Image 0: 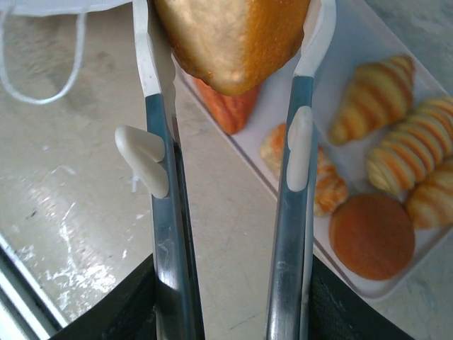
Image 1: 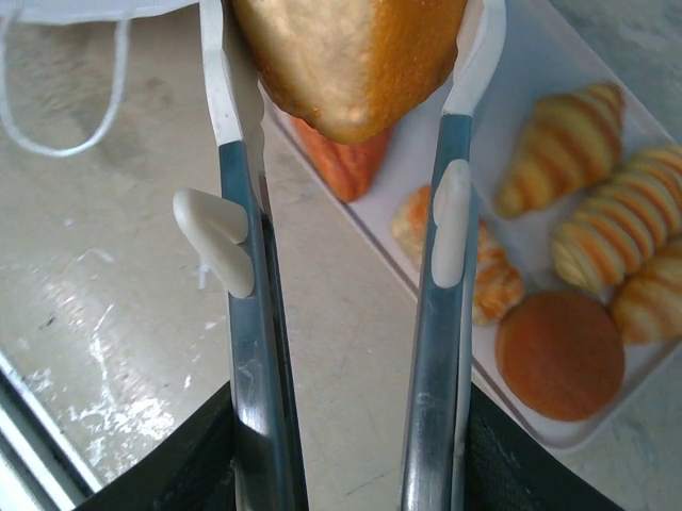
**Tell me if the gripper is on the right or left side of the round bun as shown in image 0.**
left

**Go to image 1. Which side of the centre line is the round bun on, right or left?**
right

